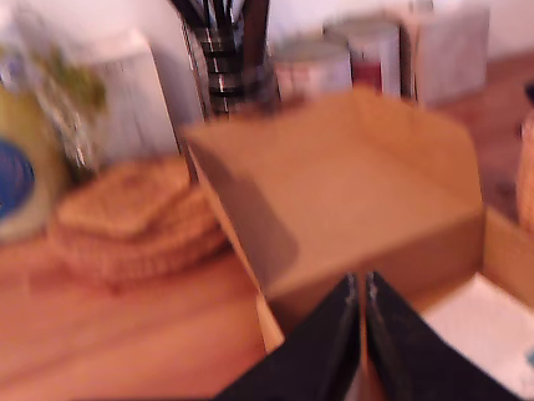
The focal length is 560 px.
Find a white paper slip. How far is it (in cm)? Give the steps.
Location: (478, 320)
Edge pixels: (447, 296), (528, 354)
Span in the image = √((528 - 447)² + (354 - 296)²) = 100 px
Actual span ≈ 7.5 cm
Depth = focal length × actual span / span in the image = 560 × 7.5 / 100 = 42.0 cm
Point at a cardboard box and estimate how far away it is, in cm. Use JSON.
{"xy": [356, 181], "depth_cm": 51.1}
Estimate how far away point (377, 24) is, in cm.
73.5
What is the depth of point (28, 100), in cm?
51.8
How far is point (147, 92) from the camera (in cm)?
64.0
